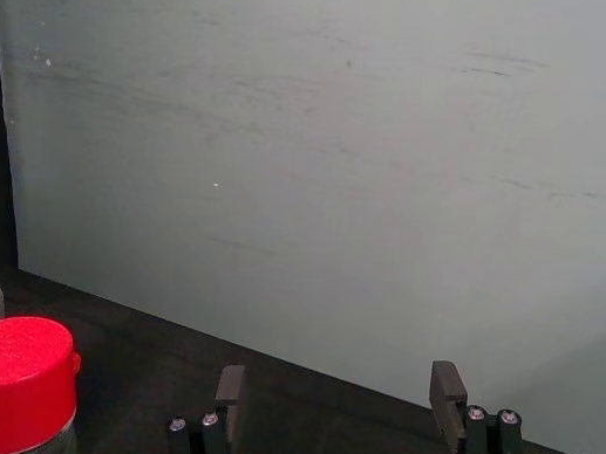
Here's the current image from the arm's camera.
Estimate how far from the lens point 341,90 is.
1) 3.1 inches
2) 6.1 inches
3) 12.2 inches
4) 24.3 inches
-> 4)
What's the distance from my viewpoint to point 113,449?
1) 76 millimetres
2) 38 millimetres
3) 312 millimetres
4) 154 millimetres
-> 3)
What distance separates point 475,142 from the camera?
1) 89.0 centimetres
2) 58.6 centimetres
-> 2)
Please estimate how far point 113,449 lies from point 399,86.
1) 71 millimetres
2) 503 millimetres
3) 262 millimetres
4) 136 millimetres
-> 2)
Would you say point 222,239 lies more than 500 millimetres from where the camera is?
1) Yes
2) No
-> 1)
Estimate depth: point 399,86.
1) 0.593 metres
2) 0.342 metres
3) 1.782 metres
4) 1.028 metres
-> 1)
